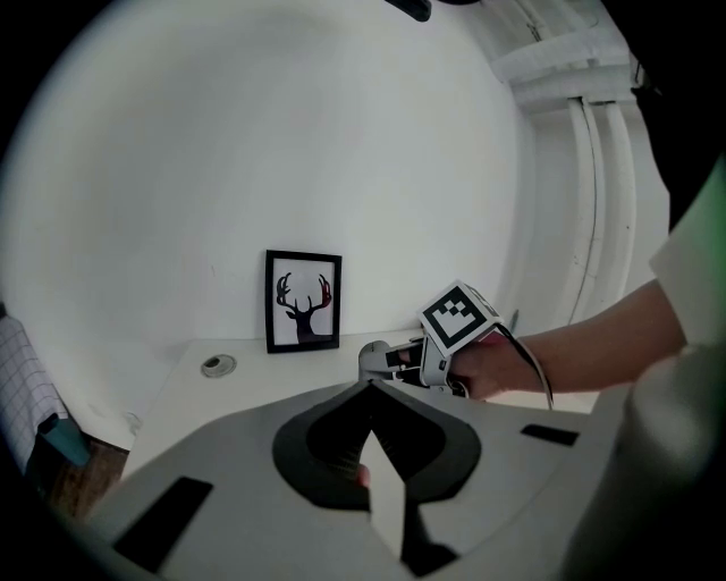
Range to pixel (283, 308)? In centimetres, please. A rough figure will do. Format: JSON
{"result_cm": 31}
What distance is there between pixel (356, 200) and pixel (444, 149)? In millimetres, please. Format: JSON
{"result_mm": 319}
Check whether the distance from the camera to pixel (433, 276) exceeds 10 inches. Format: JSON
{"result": true}
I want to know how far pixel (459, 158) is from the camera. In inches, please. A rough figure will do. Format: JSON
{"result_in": 16}
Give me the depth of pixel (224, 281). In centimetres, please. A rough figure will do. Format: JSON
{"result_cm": 28}
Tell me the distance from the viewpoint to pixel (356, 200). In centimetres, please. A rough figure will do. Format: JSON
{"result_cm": 34}
